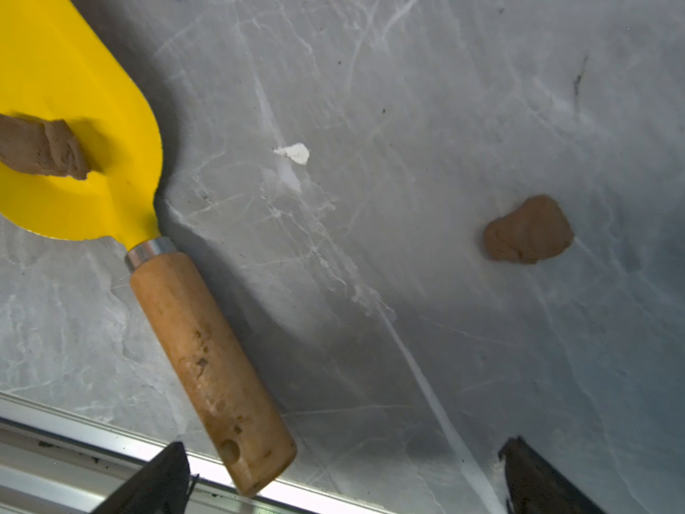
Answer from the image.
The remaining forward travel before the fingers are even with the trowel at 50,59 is 3 inches.
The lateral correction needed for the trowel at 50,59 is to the left.
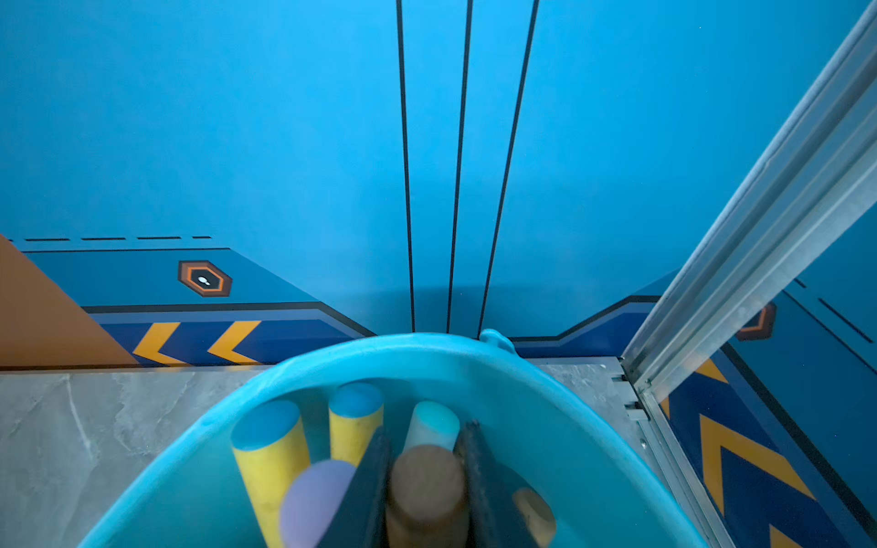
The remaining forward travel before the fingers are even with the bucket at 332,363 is 2 inches.
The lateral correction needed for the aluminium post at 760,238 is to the right.
